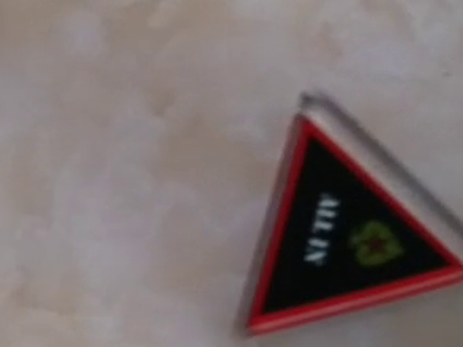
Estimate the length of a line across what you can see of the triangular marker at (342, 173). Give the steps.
Real size ≈ 6.0 cm
Edge pixels: (323, 98), (376, 305)
Size in the image = √((376 − 323)² + (305 − 98)²) = 214 px
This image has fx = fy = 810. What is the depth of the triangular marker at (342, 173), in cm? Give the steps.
Distance = focal length × real size ÷ size in the image = 810 × 6.0 ÷ 214 = 22.7 cm
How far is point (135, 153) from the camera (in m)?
0.226
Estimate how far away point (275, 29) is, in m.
0.235
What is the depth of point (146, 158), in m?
0.225
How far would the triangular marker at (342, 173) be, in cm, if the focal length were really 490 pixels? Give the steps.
Distance = focal length × real size ÷ size in the image = 490 × 6.0 ÷ 214 = 13.7 cm
